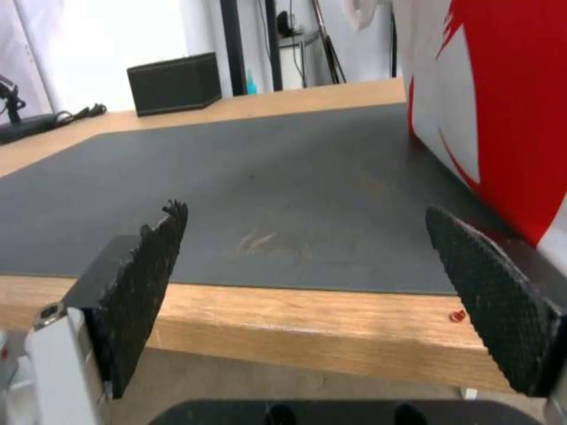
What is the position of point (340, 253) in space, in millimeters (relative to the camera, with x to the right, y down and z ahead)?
(42, 24, 218)

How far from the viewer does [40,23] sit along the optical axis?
2.881 feet

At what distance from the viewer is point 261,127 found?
0.511 m

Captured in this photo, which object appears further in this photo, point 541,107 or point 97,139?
point 97,139

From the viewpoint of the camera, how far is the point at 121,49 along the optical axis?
85.2 centimetres

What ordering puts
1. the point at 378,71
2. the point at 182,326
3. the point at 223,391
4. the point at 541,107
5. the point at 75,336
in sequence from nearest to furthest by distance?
the point at 75,336
the point at 541,107
the point at 182,326
the point at 223,391
the point at 378,71

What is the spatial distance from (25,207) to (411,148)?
0.500 metres

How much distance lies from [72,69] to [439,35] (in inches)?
42.69

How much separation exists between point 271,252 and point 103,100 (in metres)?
0.943

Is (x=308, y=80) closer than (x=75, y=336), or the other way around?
(x=75, y=336)

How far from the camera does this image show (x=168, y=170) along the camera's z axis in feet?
1.326

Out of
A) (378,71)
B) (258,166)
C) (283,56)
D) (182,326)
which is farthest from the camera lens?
(378,71)

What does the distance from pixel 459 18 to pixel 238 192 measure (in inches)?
8.93

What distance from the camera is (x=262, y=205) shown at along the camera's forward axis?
0.949 ft

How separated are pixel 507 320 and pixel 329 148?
313 millimetres

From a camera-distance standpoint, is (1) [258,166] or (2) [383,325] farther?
(1) [258,166]

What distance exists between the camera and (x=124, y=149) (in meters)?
0.527

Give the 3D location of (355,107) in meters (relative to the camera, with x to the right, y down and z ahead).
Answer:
(0.129, -0.141, 0.524)

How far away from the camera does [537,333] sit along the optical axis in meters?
0.073

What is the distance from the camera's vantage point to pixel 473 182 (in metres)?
0.212

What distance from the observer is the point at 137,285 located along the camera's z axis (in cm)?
8.7

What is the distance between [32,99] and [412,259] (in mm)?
1197

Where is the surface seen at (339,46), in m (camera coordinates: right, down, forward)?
(0.538, -1.217, 2.825)
